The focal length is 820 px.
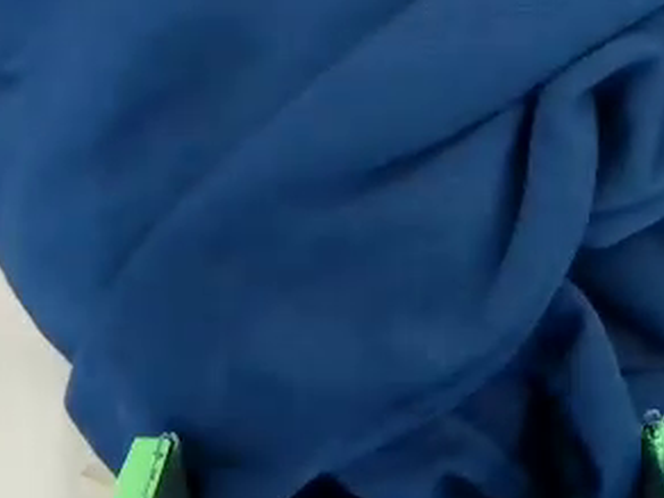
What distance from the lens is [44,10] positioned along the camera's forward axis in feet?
0.490

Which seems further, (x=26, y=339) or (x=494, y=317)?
(x=26, y=339)

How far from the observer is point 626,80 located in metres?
0.124

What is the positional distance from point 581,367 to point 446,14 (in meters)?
0.060

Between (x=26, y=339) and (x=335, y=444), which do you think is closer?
(x=335, y=444)

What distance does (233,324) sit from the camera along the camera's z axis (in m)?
0.135

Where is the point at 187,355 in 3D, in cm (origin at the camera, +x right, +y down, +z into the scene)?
(-2.5, 1.8, 13.9)

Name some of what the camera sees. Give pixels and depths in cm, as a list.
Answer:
- navy garment (460, 103): 12.0 cm

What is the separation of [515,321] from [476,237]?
1.4 centimetres

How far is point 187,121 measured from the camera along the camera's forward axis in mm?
145

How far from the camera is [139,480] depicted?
0.407ft

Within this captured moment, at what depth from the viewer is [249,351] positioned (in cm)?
13.5

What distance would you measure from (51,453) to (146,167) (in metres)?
0.187

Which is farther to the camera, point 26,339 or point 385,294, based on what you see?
point 26,339

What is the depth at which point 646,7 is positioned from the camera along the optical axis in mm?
120

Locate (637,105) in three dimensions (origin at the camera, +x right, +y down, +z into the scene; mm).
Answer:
(49, -23, 125)

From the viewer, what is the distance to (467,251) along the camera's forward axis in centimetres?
12.4
